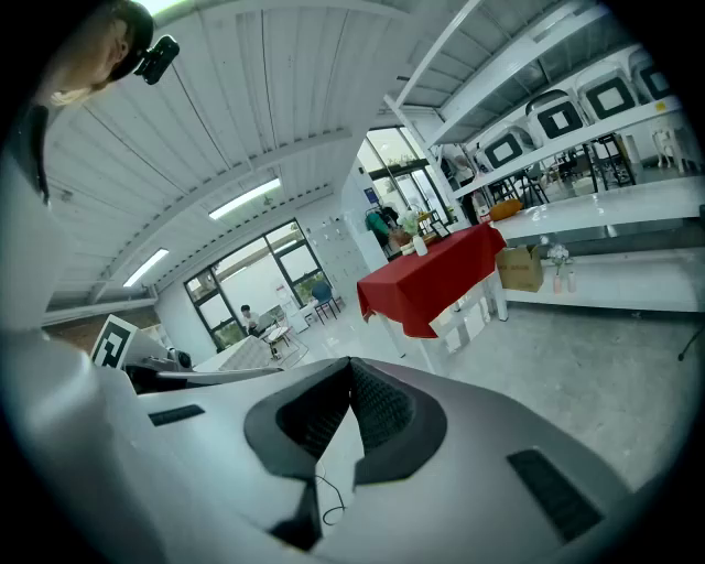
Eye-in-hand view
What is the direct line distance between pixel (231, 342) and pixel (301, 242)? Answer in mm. ~3217 millimeters
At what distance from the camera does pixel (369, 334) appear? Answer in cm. ~203.4 centimeters
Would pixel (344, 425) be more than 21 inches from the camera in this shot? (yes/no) yes
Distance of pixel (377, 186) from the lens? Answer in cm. ~458.3 centimeters
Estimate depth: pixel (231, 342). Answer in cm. ~367.3 centimeters
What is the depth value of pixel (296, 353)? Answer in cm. ~251.1 centimeters
